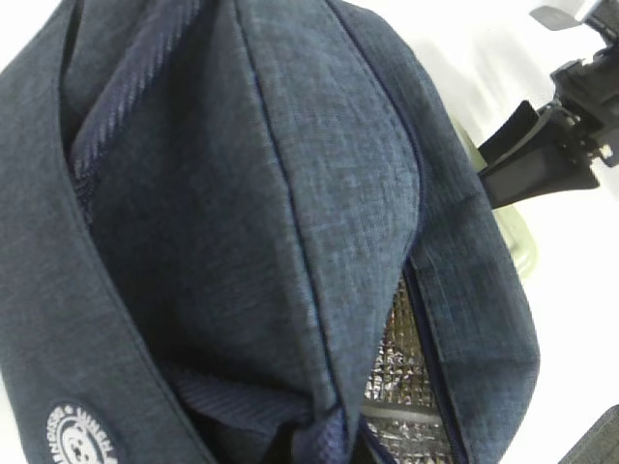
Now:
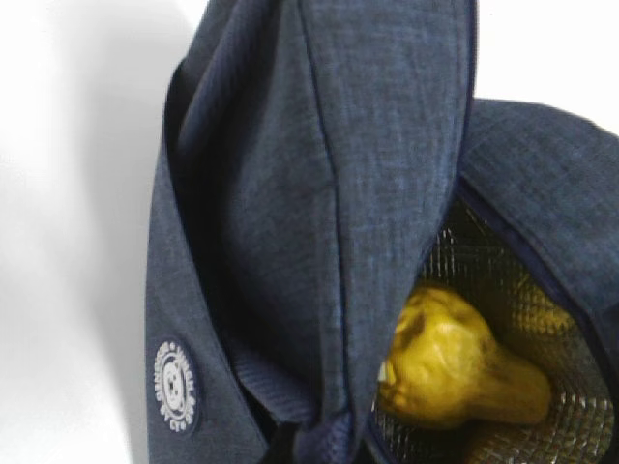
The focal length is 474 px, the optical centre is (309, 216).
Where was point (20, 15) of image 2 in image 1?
out of view
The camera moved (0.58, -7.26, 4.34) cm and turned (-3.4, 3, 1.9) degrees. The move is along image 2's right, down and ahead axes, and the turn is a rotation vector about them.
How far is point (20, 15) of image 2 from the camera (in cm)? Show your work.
Match in image 1: out of view, so can't triangulate
Depth by eye ≈ 26.2 cm
